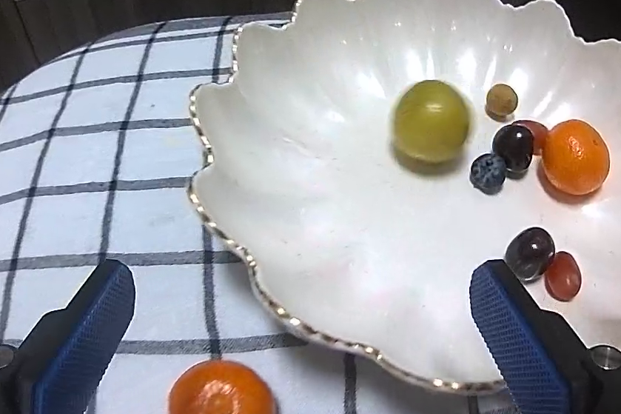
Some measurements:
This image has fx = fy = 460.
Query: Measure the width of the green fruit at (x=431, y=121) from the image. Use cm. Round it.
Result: about 4 cm
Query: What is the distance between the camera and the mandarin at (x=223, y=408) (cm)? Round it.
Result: about 15 cm
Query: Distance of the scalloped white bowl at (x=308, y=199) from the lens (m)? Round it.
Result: about 0.25 m
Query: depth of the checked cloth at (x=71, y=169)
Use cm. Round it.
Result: about 28 cm
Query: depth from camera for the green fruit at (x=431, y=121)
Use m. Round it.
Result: about 0.24 m
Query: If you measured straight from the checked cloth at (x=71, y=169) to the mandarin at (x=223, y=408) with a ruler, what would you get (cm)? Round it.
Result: about 19 cm
